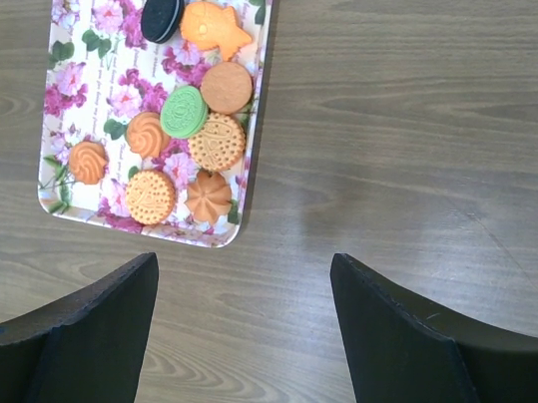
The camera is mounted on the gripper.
Which side of the image centre has room free of the black cookie seen at (164, 7), left or right?
A) left
B) right
B)
If the image were rotated 180 degrees, which side would the orange swirl cookie seen at (149, 141) be on, left or right?
A) right
B) left
A)
